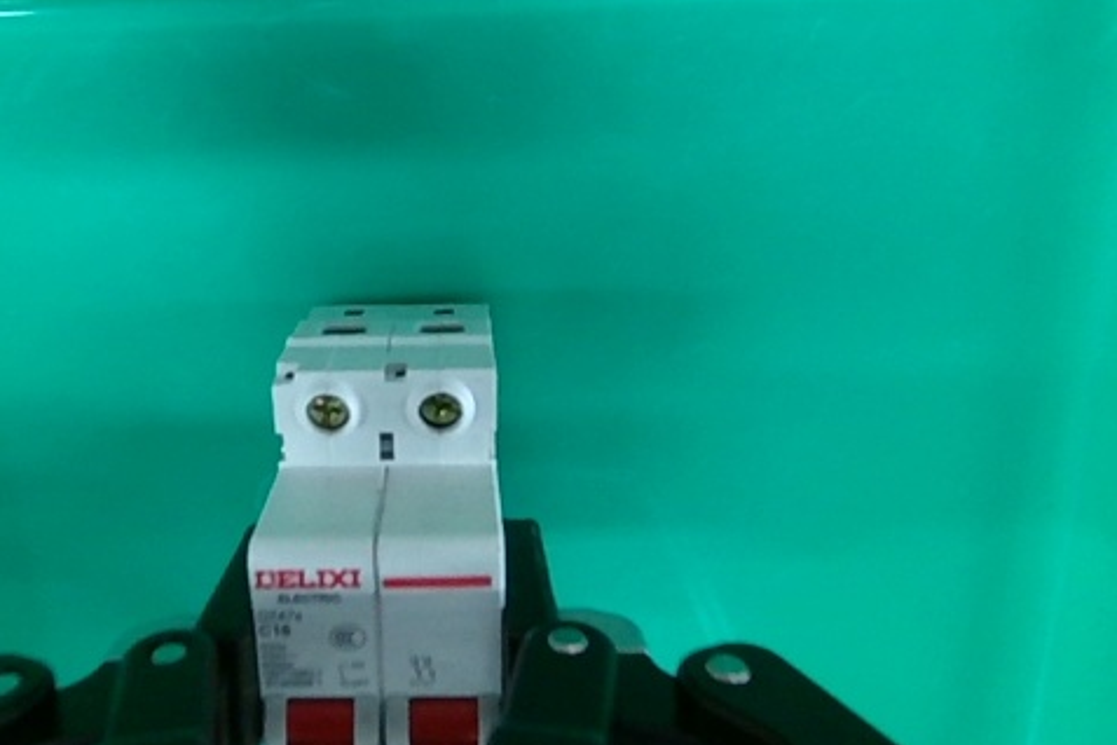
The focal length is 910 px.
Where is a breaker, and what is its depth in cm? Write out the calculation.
Position in the image: (375, 554)
Edge pixels: (249, 551), (502, 551)
Size in pixels = 502 - 249 = 253 px
Physical size ≈ 3.5 cm
Depth = focal length × physical size / size in pixels = 910 × 3.5 / 253 = 12.6 cm
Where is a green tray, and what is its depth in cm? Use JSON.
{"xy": [790, 118], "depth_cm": 17.7}
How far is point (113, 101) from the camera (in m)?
0.18
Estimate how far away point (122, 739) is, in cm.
9.3
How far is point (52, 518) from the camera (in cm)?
20.5
